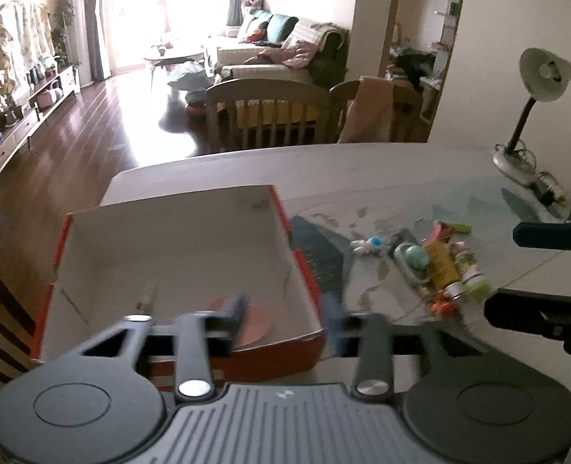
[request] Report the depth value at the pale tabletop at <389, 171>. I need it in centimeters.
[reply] 64.2
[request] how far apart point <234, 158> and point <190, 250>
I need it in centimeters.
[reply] 27.7
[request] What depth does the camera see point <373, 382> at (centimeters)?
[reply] 6.2
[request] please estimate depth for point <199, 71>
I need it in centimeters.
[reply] 218.2
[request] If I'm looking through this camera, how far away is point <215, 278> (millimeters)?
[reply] 405
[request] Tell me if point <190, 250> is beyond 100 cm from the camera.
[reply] nope
